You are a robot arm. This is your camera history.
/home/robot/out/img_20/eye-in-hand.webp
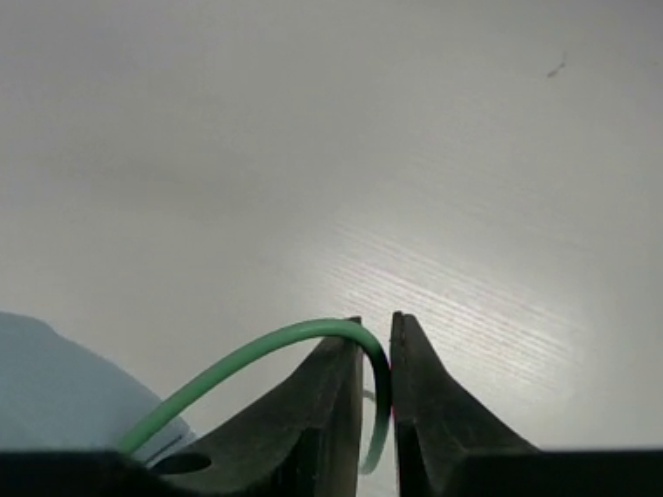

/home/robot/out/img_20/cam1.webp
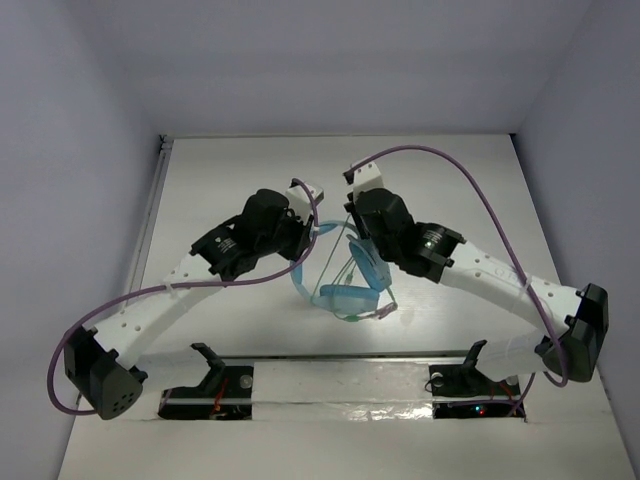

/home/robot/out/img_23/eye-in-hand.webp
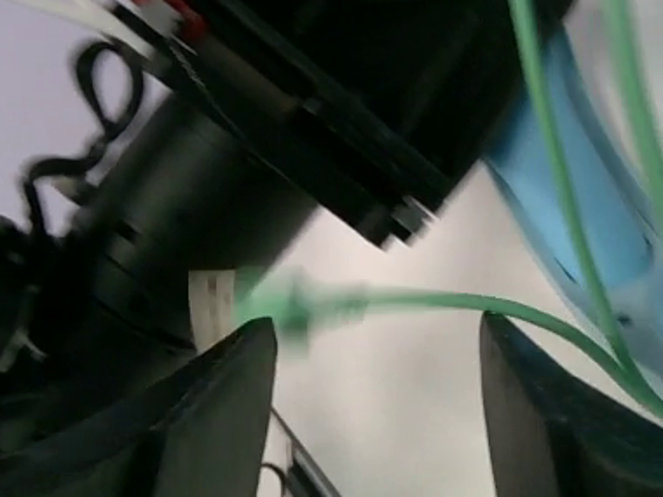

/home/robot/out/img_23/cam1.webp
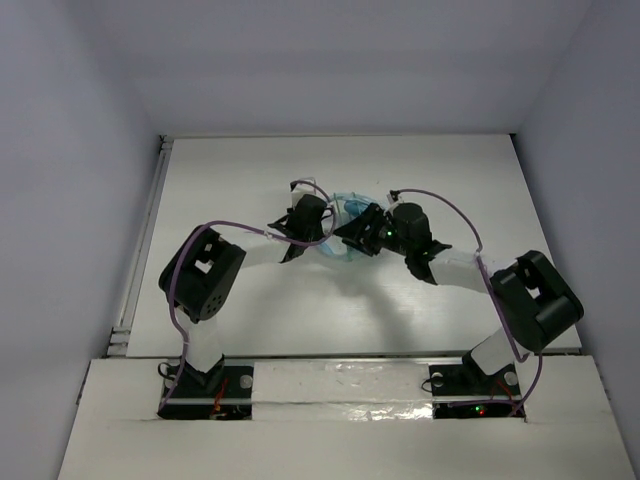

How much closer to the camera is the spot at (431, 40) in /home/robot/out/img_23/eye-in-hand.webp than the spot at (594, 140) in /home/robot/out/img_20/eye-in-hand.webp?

26.2 centimeters.

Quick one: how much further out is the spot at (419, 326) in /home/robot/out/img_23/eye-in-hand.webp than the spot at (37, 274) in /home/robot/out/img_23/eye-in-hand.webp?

About 18.4 centimeters.

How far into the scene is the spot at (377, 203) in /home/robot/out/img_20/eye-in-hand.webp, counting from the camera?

About 41.9 centimeters.

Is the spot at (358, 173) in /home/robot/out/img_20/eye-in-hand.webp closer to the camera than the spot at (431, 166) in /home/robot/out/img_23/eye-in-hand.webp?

No.

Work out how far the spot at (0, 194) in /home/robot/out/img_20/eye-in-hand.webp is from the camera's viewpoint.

About 39.2 centimeters.

